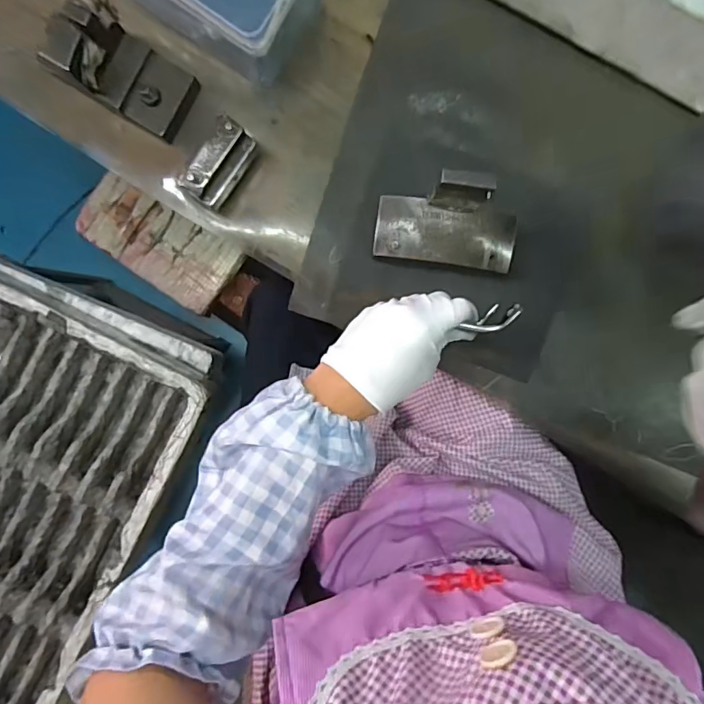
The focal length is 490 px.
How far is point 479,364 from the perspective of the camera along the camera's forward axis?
0.470 metres

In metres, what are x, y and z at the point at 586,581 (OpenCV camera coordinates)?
(0.223, 0.219, 0.458)

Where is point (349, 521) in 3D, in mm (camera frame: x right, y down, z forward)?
(-2, 156, 446)

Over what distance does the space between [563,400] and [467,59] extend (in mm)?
335

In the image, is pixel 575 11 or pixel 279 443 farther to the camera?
pixel 575 11

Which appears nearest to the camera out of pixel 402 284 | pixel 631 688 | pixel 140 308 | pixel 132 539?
pixel 631 688

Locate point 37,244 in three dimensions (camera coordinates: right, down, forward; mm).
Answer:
(-809, -275, 1277)

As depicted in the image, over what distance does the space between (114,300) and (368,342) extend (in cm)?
108.5

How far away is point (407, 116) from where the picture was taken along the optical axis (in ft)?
1.523

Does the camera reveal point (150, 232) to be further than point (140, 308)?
No

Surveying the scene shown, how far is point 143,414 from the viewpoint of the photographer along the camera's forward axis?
647 mm

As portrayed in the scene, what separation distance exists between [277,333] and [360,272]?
9.26 inches

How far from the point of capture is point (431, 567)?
0.358 m

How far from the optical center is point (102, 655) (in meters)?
0.311

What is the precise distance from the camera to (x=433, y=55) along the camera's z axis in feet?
1.518

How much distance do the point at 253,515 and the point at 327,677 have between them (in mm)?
118

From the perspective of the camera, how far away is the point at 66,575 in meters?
0.652

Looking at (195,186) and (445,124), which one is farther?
(445,124)

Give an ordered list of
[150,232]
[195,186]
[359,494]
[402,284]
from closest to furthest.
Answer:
[195,186] < [402,284] < [359,494] < [150,232]

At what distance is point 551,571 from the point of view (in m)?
0.434

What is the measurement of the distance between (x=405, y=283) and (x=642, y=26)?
0.283m

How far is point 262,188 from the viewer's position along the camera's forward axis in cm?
47.3

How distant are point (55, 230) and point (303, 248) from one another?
1122 mm
